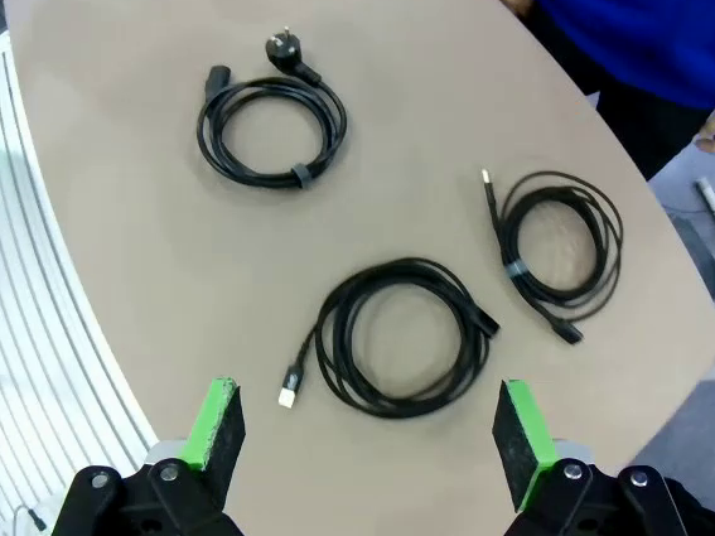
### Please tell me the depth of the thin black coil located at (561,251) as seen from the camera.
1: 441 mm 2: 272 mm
1

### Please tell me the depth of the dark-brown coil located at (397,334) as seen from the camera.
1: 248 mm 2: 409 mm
2

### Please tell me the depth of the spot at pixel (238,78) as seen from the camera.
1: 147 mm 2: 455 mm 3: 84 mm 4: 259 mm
2

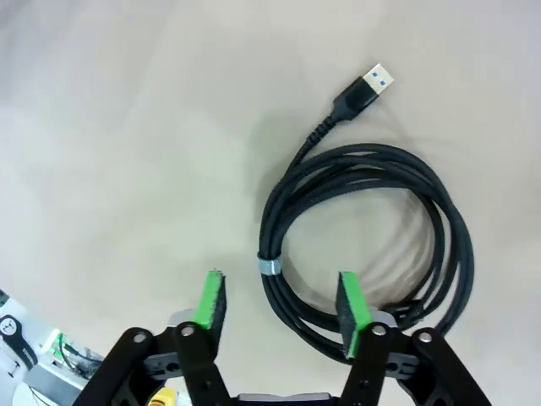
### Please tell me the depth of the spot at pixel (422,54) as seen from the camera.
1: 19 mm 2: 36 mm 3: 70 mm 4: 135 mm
4

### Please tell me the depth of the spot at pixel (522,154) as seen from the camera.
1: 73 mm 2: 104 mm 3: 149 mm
3

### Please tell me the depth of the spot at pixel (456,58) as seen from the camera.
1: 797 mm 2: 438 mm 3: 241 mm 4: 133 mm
4

